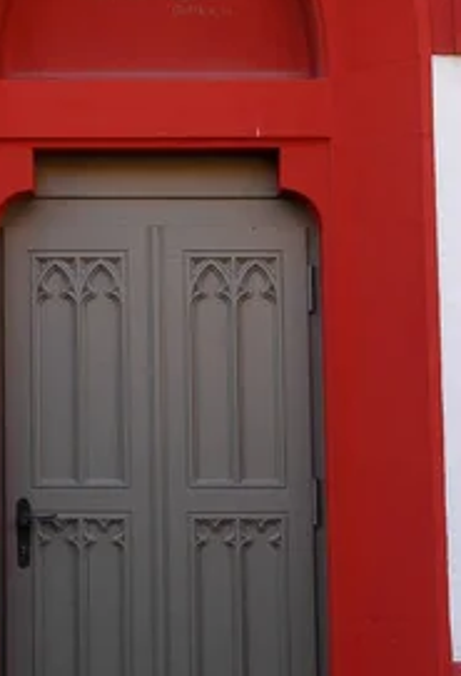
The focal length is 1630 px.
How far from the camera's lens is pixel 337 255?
5985 millimetres

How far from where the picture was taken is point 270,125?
5967 millimetres

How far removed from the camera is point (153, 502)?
614 centimetres

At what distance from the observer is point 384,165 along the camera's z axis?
19.2 feet

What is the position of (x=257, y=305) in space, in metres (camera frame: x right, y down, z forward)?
(0.10, -0.12, 6.22)

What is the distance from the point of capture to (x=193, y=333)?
6.20 m

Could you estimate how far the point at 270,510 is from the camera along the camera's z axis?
6.18 metres

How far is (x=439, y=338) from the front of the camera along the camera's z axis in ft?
18.7

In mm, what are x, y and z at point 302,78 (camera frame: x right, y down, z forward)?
(274, -979, 6148)

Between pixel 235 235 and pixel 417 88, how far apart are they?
0.93m

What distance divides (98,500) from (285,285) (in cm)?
107

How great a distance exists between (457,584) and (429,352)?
2.61 feet

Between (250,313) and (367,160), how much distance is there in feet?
2.47

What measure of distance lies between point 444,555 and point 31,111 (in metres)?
2.15

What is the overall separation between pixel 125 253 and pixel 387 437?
1.21m

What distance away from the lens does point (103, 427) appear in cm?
616

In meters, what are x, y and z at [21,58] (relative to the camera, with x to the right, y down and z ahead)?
(-0.80, -1.07, 6.20)

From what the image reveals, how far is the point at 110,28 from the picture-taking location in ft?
20.4
